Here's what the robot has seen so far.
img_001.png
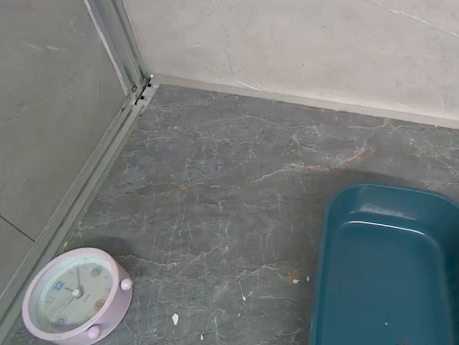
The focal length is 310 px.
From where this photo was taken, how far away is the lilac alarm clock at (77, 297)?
0.344 m
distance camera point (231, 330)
0.321 m
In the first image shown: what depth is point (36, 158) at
0.459 m
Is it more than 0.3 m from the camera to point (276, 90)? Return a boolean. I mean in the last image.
true
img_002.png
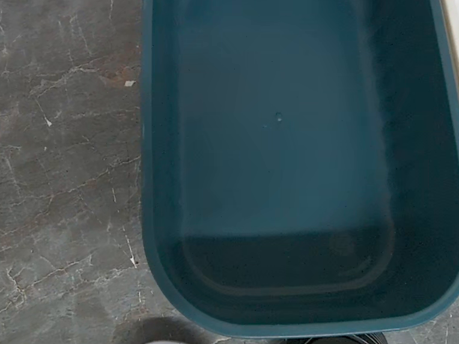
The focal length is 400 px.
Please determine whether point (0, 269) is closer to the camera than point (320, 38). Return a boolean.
true
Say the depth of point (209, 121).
0.269 m
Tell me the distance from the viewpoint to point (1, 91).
0.270 m
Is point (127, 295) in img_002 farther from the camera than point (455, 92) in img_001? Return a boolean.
false
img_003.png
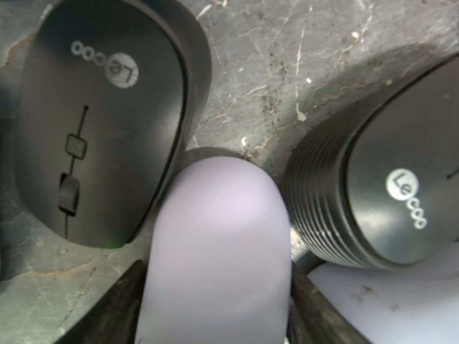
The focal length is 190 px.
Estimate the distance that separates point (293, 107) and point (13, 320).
0.170 m
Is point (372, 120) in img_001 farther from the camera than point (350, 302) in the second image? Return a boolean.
true
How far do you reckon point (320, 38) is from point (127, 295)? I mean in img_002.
0.208 m
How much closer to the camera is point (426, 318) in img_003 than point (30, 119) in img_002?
0.191 m
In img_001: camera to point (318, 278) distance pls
0.271 m
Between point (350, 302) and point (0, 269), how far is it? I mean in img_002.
0.211 m
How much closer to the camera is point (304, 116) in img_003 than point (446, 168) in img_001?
0.301 m
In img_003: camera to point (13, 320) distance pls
0.090 m
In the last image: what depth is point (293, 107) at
0.091 m
